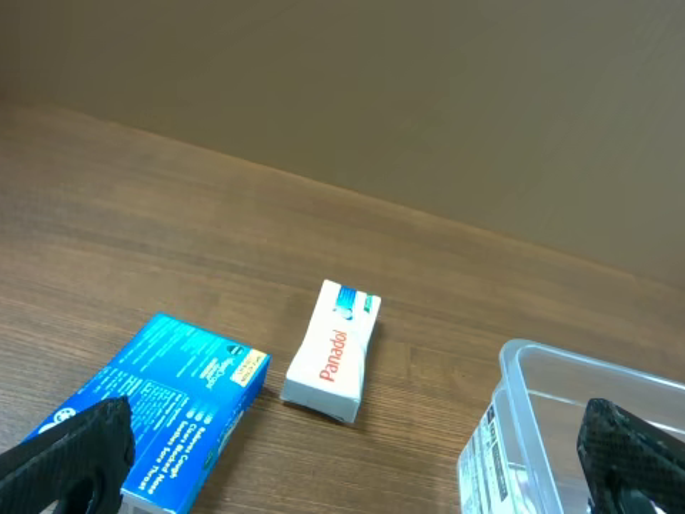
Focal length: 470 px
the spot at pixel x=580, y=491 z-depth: 30.4 centimeters
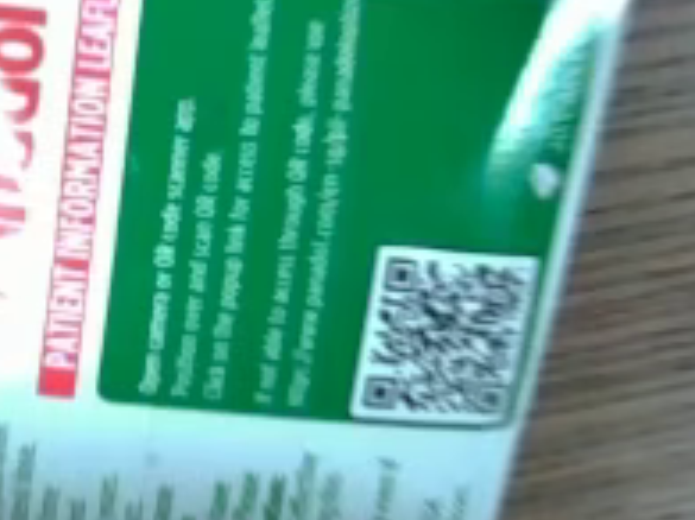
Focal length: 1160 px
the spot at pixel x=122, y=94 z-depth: 7.7 centimeters
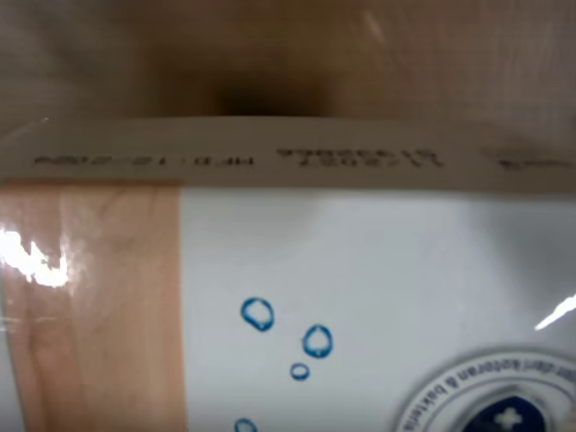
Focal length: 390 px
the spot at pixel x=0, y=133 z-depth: 10.0 centimeters
